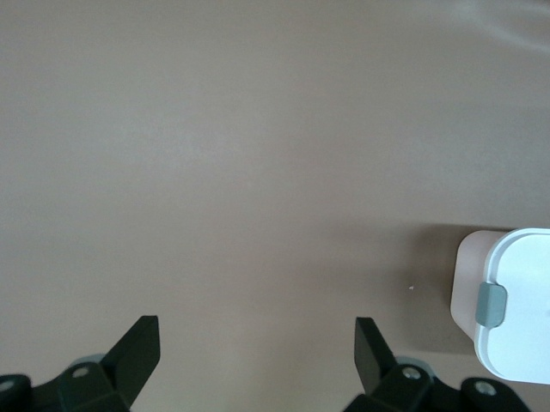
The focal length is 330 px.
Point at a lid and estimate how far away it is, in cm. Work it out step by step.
Location: (512, 317)
Edges: (512, 232), (512, 379)
Span in pixels = 379 - 232 = 147 px
Actual span ≈ 22.5 cm
Distance from the camera = focal length * actual span / span in pixels = 330 * 22.5 / 147 = 50.5 cm
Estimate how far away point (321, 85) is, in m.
0.611
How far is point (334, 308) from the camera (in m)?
0.645
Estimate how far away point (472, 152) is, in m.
0.619
